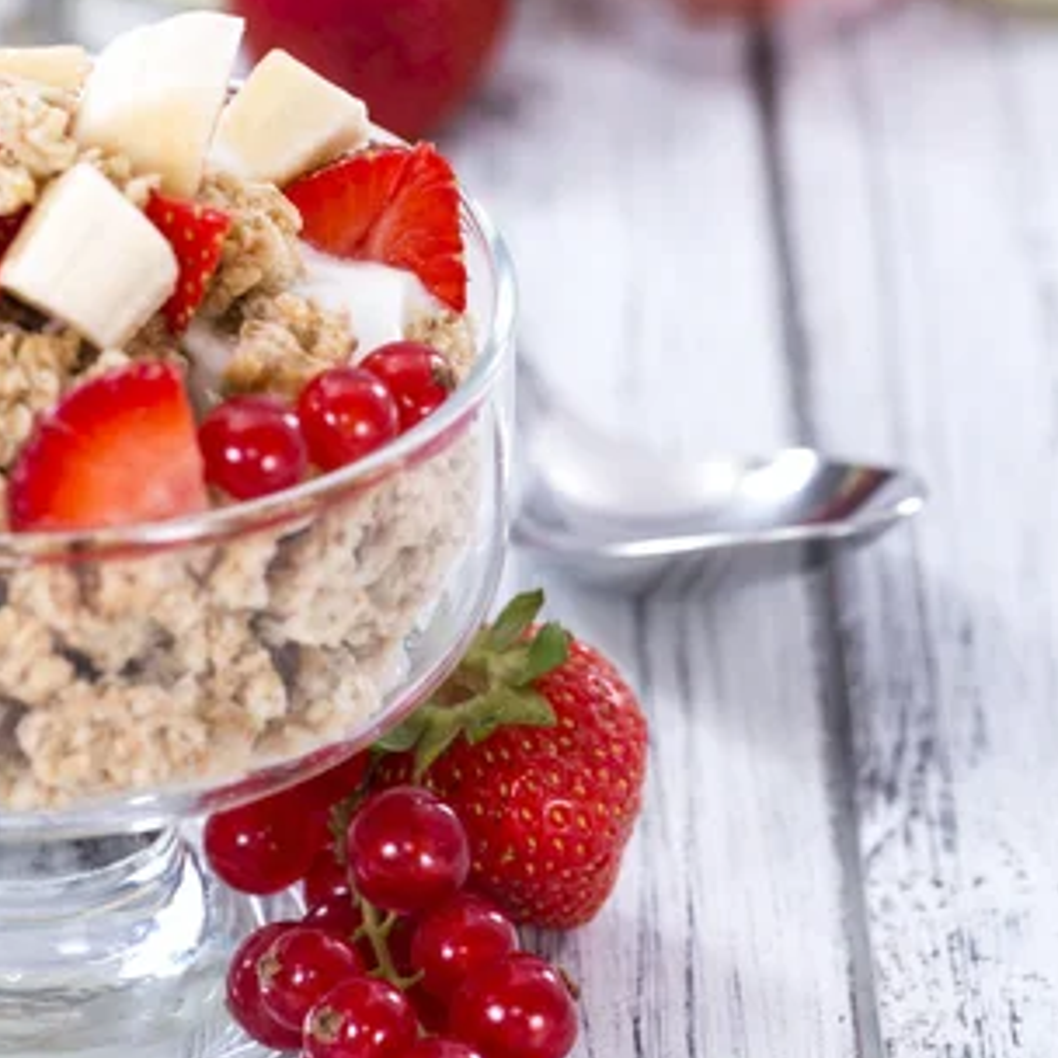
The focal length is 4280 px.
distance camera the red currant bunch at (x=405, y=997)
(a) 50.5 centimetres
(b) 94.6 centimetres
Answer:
(a) 50.5 centimetres
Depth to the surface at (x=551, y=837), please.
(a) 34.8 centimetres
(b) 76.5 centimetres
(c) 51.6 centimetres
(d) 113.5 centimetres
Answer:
(c) 51.6 centimetres
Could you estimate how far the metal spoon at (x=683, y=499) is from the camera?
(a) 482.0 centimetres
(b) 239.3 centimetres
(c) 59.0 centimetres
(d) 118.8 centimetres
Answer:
(c) 59.0 centimetres
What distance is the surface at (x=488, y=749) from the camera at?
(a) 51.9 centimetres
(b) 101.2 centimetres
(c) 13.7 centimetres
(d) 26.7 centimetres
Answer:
(a) 51.9 centimetres
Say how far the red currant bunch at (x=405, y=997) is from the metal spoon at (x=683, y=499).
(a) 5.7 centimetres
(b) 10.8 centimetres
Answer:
(b) 10.8 centimetres
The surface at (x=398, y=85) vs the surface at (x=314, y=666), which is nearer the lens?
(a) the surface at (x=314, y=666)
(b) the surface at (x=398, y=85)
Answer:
(a) the surface at (x=314, y=666)
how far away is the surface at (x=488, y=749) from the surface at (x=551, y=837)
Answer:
1.3 centimetres
